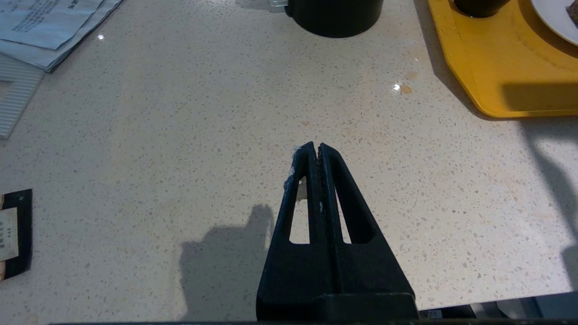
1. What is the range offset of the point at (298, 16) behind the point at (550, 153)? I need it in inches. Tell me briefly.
Around 2.9 in, I think.
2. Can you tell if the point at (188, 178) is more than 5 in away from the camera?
yes
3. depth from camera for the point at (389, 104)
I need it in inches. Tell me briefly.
14.1 in or so.
